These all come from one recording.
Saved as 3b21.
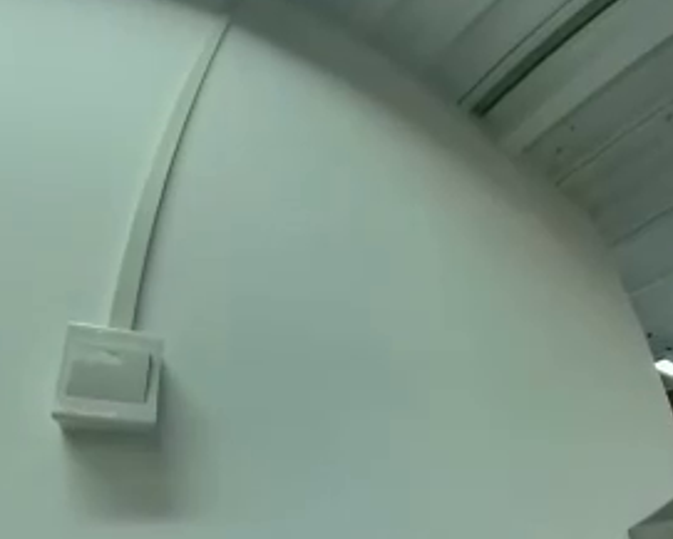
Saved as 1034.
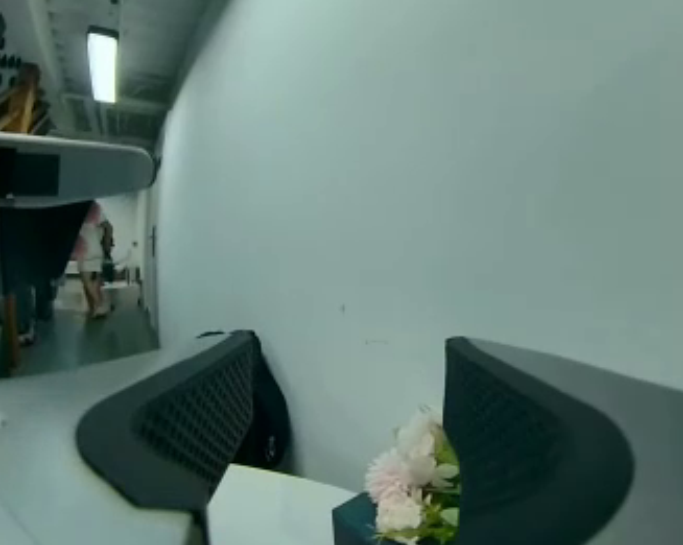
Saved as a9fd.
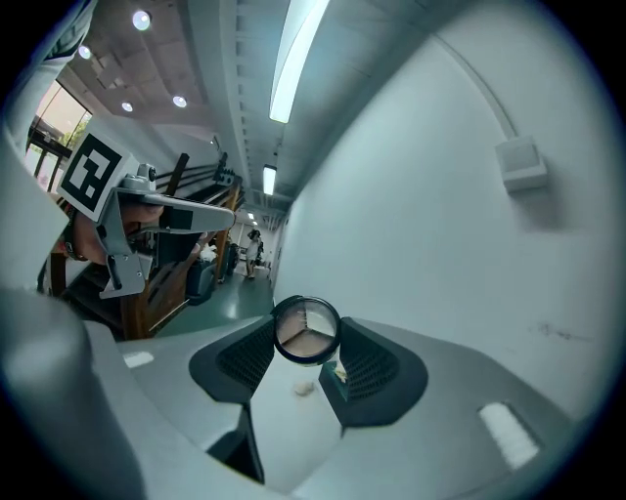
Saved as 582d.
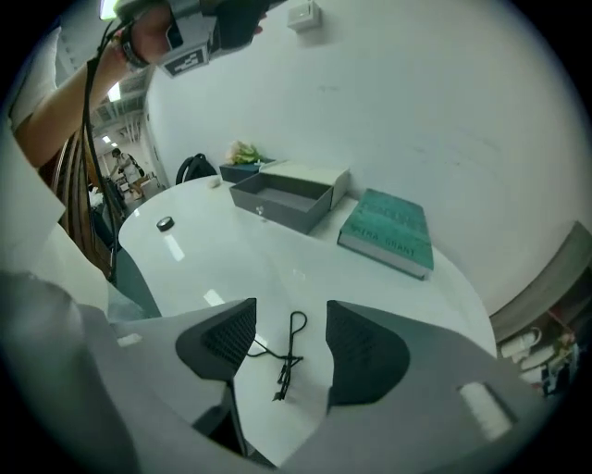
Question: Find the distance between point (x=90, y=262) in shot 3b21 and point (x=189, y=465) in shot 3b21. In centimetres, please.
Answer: 23.4

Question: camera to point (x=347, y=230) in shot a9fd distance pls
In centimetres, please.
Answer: 70.8

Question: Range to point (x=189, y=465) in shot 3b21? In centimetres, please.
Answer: 31.9

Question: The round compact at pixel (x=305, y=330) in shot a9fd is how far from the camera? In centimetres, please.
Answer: 9.2

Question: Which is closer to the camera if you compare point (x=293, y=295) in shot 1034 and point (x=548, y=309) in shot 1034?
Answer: point (x=548, y=309) in shot 1034

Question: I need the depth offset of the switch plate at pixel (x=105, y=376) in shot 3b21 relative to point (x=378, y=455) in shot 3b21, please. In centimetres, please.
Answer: -11.6

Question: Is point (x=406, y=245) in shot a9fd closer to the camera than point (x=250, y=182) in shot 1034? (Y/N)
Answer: Y.

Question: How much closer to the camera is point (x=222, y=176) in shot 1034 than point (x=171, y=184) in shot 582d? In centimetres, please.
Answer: 109.4

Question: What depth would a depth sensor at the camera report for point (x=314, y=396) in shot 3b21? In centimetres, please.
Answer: 42.2

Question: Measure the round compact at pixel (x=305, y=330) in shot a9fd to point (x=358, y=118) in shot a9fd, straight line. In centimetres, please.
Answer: 124.6

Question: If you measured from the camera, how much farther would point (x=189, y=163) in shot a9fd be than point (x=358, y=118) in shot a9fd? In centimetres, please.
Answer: 175.5

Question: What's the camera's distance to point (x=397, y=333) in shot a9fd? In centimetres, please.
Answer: 6.4

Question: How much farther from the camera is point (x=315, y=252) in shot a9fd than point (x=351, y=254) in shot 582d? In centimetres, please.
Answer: 87.2

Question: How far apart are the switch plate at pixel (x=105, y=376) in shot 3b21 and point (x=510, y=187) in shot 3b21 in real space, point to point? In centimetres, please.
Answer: 126.8

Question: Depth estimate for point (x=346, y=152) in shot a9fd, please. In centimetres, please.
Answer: 92.0

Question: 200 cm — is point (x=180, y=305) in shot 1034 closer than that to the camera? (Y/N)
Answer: Y.

